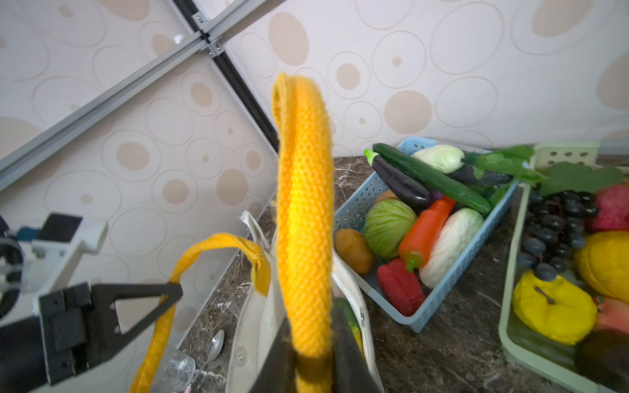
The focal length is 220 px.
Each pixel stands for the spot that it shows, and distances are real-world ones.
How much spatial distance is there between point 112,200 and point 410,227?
1.932 feet

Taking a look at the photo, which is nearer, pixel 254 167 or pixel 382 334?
pixel 382 334

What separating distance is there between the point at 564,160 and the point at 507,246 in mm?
142

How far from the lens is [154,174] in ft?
1.692

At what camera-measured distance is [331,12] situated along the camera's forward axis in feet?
1.422

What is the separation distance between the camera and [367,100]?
536 millimetres

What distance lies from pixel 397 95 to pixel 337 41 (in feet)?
0.556

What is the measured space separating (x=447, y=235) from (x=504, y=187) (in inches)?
3.72

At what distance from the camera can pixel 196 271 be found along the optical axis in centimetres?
60.2

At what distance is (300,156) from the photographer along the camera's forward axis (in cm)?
6.7

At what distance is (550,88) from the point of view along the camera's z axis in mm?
369

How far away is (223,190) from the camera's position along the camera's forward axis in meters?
0.653

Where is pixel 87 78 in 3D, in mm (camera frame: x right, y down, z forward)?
(-438, -209, 423)

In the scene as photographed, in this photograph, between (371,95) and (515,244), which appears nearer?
(515,244)

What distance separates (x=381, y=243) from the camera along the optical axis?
35.5cm

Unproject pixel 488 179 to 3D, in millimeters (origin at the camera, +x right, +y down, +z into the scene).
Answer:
(274, -21, 344)

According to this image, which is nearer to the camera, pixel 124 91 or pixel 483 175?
pixel 483 175
